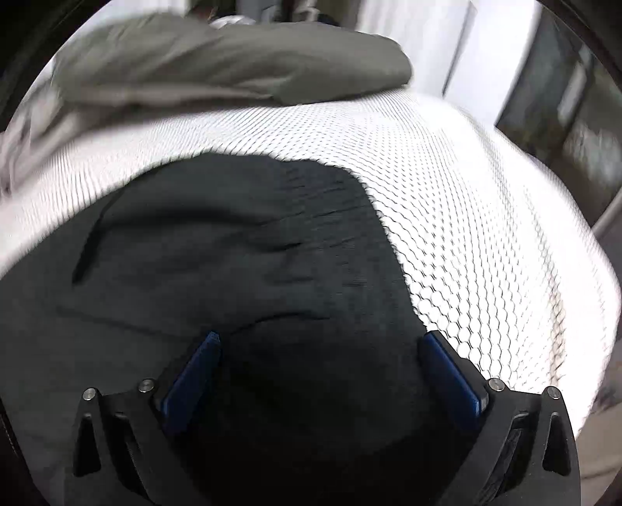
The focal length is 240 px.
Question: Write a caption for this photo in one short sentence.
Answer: A gripper with blue pads reaches toward black cloth lying on white mesh, with a grey-green cloth behind.

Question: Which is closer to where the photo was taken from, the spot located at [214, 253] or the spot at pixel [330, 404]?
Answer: the spot at pixel [330, 404]

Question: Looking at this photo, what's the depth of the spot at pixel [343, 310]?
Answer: 0.143m

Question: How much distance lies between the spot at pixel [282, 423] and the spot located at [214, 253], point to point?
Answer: 0.116m

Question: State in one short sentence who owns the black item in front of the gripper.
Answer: The photo doesn't show who owns it, so I can't tell.

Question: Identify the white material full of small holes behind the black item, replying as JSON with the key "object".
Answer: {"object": "white mesh fabric"}

